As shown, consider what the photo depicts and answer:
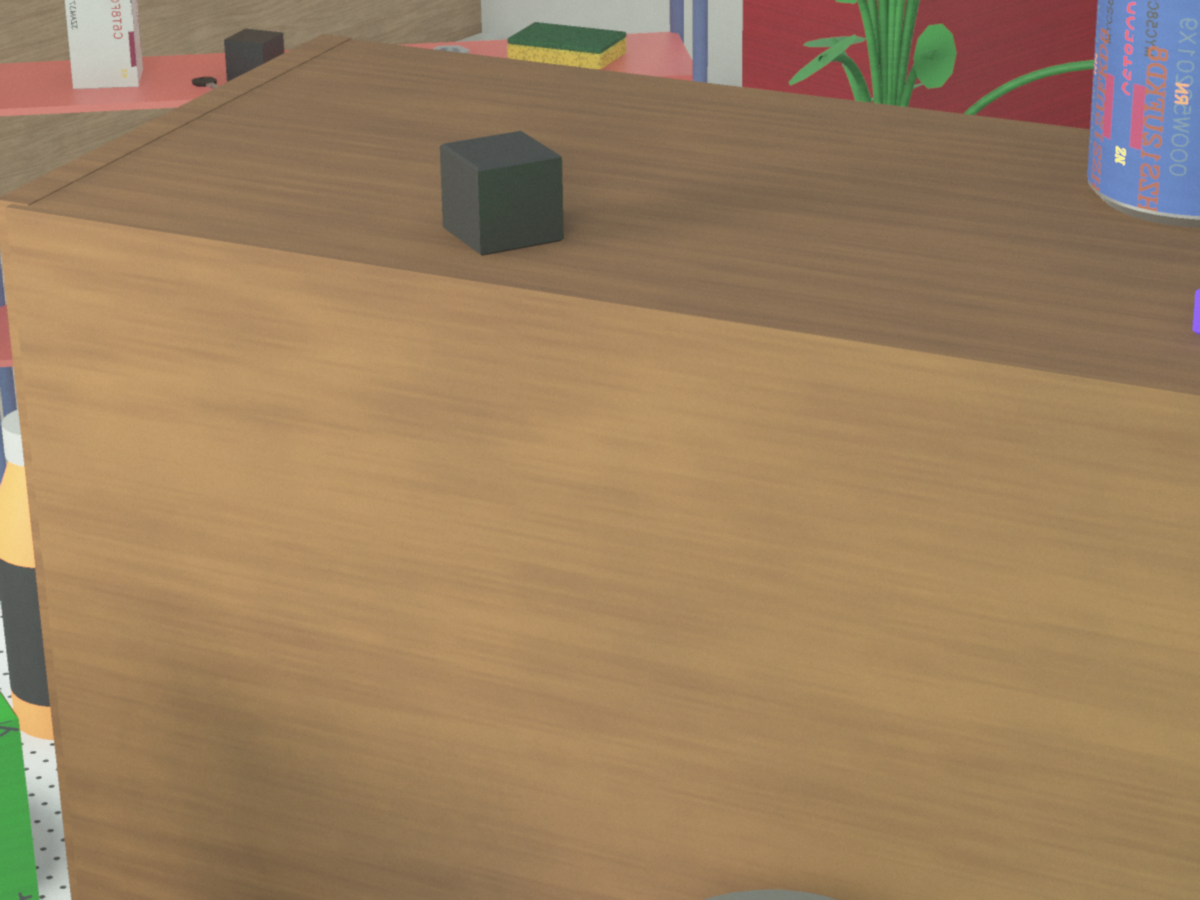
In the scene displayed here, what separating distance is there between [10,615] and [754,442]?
0.42 meters

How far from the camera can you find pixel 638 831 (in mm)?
839

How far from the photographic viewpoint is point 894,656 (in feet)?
2.55

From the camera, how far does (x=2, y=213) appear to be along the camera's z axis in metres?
0.86

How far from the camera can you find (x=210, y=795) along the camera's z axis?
90.9 centimetres

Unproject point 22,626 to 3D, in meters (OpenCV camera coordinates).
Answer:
(-0.223, 0.068, 1.088)

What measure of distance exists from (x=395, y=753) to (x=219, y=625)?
69 millimetres

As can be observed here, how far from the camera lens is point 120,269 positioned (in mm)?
842

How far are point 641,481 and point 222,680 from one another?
0.17 meters

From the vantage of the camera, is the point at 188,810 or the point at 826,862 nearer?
the point at 826,862

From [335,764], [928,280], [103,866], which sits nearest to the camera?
[928,280]

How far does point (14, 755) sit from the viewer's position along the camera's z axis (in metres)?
0.78

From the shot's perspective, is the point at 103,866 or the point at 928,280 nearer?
the point at 928,280

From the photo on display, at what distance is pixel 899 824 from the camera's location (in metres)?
0.80

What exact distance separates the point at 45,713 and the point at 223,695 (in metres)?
0.23

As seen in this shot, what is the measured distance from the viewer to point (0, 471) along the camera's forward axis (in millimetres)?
3049

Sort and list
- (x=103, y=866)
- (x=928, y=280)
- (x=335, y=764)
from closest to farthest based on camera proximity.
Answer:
(x=928, y=280) → (x=335, y=764) → (x=103, y=866)

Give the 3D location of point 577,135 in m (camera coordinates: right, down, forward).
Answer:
(-0.007, -0.101, 0.908)

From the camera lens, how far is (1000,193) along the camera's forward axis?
851 mm

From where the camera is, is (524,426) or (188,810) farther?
(188,810)

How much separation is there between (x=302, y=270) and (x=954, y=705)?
0.734ft

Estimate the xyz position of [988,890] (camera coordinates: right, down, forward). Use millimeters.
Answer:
(109, 124, 793)

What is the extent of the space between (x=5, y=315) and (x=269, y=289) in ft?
7.79
